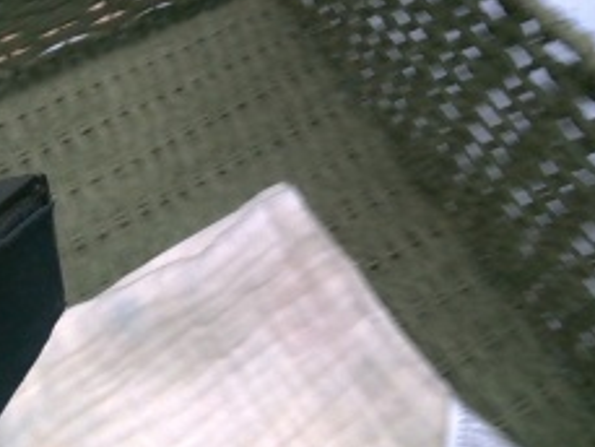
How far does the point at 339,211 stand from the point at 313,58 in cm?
8.7

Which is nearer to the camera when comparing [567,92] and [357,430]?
[567,92]

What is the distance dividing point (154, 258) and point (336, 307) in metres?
0.075

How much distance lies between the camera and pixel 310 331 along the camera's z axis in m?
0.200

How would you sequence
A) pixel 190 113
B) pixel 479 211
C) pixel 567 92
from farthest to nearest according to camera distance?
pixel 190 113
pixel 479 211
pixel 567 92

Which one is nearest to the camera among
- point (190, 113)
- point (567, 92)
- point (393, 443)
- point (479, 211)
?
point (567, 92)

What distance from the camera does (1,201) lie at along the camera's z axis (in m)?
0.079

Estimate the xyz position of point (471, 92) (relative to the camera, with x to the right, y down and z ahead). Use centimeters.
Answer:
(5.8, -4.4, 18.6)

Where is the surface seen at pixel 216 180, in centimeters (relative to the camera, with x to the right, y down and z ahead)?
(-3.6, -2.0, 25.5)

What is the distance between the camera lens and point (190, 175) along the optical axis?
0.256 m

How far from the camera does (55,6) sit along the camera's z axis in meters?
0.269

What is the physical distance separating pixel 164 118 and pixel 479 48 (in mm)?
156

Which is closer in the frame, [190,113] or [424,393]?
[424,393]

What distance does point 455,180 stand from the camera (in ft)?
0.722

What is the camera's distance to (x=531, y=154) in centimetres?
17.4

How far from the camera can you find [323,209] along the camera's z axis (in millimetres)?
246

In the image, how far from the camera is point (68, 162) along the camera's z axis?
26.1 cm

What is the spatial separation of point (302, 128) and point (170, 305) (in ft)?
0.367

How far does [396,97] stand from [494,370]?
0.377 feet

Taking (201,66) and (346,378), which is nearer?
(346,378)

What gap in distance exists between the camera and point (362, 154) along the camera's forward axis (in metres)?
0.257

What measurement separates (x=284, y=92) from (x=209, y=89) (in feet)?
0.123

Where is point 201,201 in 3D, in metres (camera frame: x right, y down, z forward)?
(-0.043, -0.010, 0.250)
